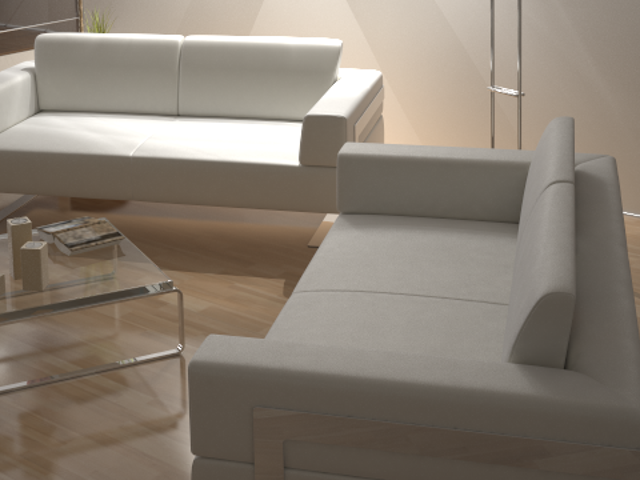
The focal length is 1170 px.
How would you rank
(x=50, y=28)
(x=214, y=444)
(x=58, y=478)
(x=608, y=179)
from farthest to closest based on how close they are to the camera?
1. (x=50, y=28)
2. (x=608, y=179)
3. (x=58, y=478)
4. (x=214, y=444)

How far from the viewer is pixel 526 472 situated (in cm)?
239

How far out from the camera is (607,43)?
4957 millimetres

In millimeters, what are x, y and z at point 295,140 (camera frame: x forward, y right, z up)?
(4806, -99, 401)

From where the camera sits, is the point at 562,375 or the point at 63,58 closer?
the point at 562,375

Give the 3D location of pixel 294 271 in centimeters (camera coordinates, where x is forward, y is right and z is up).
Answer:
(455, -10, -11)

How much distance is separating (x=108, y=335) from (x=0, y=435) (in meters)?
0.68

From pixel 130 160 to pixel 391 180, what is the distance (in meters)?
1.26

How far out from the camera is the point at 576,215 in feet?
11.0

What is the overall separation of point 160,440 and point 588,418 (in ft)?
4.66

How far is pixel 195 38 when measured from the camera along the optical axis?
17.0 ft

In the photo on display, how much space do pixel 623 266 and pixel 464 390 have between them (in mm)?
786

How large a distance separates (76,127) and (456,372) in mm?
2994

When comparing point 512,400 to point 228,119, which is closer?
point 512,400

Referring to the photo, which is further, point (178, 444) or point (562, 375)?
point (178, 444)

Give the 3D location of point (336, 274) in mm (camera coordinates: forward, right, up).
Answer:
(3438, 45, -90)

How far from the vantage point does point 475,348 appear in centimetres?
297

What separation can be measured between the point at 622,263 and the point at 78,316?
1966 millimetres

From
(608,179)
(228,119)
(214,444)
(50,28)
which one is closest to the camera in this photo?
(214,444)

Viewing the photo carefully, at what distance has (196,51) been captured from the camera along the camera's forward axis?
5171mm

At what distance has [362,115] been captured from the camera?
4.75 m

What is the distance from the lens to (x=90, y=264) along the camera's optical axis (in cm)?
392

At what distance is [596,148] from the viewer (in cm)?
514
